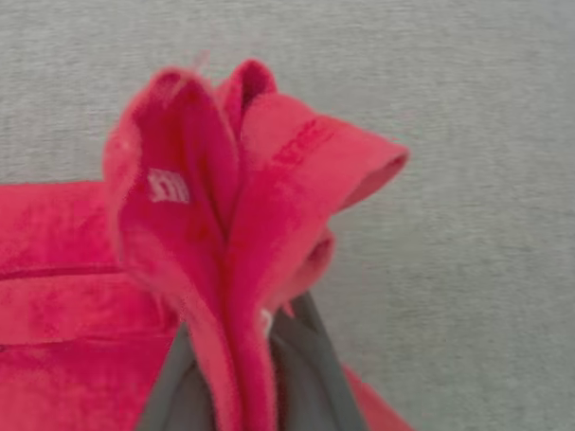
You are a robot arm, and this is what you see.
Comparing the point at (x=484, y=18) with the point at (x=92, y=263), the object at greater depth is the point at (x=484, y=18).
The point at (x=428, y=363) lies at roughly 0.195 meters from the camera.
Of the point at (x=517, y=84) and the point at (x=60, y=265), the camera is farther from the point at (x=517, y=84).
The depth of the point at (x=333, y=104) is 0.217 meters.
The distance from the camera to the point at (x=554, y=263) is 0.207 meters.
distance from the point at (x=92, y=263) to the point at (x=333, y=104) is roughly 0.126 meters
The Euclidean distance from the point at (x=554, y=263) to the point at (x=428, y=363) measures 0.069 meters.
